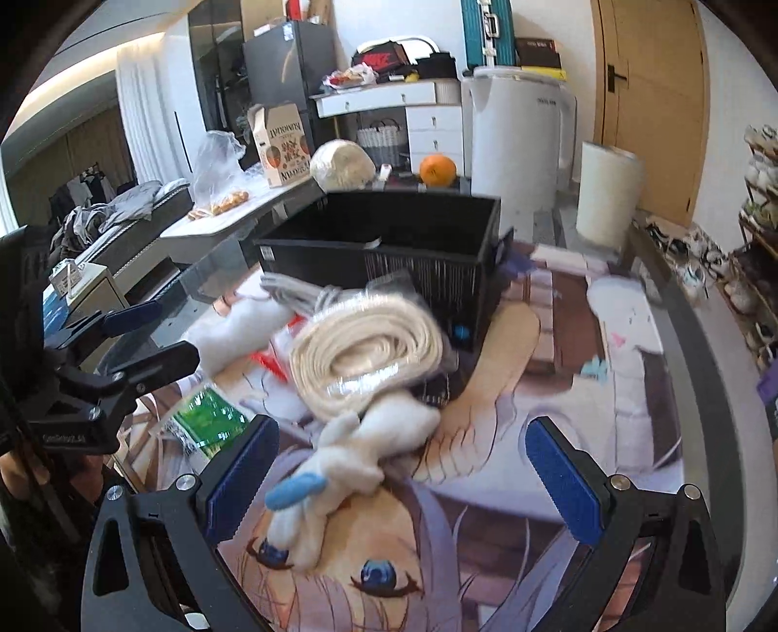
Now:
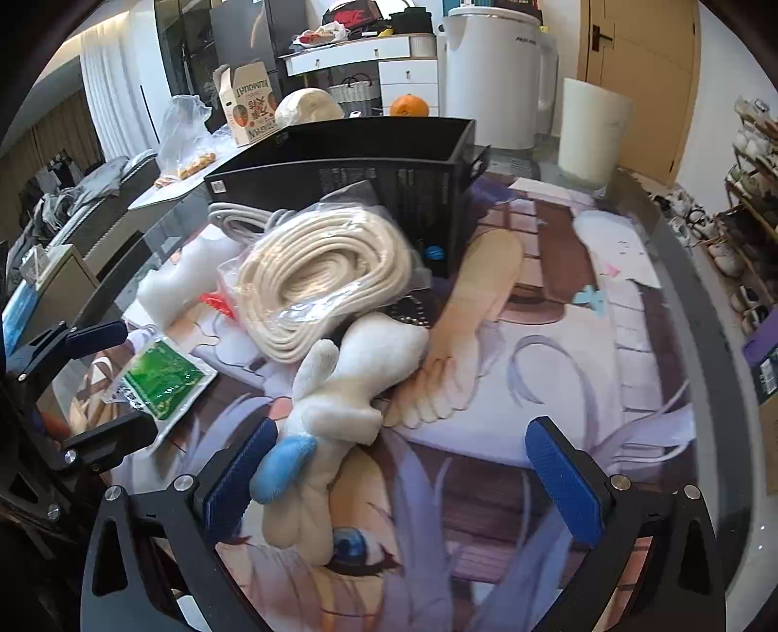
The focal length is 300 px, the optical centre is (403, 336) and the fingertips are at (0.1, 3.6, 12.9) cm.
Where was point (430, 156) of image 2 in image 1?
[461, 251]
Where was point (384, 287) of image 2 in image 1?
[420, 367]
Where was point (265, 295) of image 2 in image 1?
[317, 366]
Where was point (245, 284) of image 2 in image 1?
[299, 354]
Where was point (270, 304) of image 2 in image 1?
[321, 374]
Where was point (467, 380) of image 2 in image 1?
[483, 444]
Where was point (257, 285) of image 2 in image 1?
[310, 357]
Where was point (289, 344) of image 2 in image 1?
[337, 409]
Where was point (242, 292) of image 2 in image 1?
[297, 361]
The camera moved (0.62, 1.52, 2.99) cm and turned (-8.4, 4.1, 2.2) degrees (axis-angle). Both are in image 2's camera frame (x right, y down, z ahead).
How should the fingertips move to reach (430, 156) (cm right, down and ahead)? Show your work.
Same point in image 1: (461, 251)
Lens distortion: too large to triangulate
Depth ≈ 22.1 cm
Right of the camera ≈ 2.3 cm
Down from the camera ≈ -15.4 cm
Offset = (right, down, depth) − fingertips = (2.3, -15.4, 22.1) − (0.1, 3.6, 12.9) = (2.2, -19.0, 9.2) cm
Between the fingers? no
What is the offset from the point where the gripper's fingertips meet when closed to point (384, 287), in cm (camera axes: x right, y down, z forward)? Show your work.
Same point in image 1: (420, 367)
Lens distortion: small
Without the rotation = (420, 367) rotated by (8.4, -4.1, -2.2) degrees = (399, 323)
Parallax in y = 323 − 287 = 36 px
Pixels from centre = 323 − 336 = -13 px
Depth = (focal length × move down − pixels from centre × move ahead) / parallax = (300 × 1.52 − (-13) × 2.99) / 36 = (456 − (-38.87)) / 36 = 494.87 / 36 = 13.7 cm
Right of the camera = (x − centre x) × depth / focal length = (384 − 403) × 13.7 / 300 = -0.9 cm
Down from the camera = (y − centre y) × depth / focal length = (287 − 336) × 13.7 / 300 = -2.2 cm
Offset = (right, down, depth) − fingertips = (-0.9, -2.2, 13.7) − (0.1, 3.6, 12.9) = (-1.0, -5.8, 0.8) cm
Between the fingers? no
